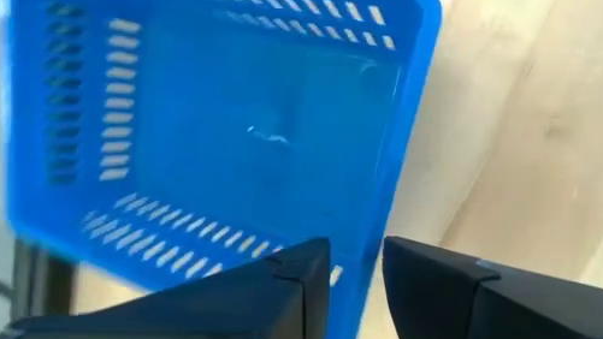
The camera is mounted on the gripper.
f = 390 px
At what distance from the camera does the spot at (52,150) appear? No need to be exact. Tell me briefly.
From the lens, the spot at (52,150) is about 18 cm away.

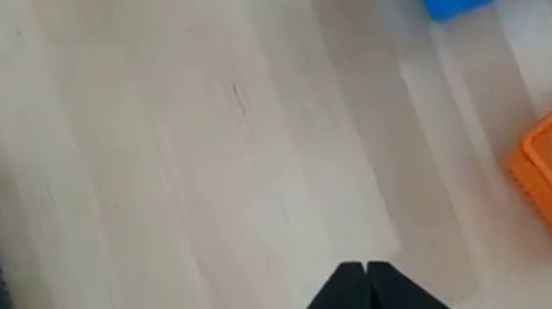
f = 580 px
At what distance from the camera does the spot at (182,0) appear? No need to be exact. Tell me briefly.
From the lens, the spot at (182,0) is about 44 cm away.

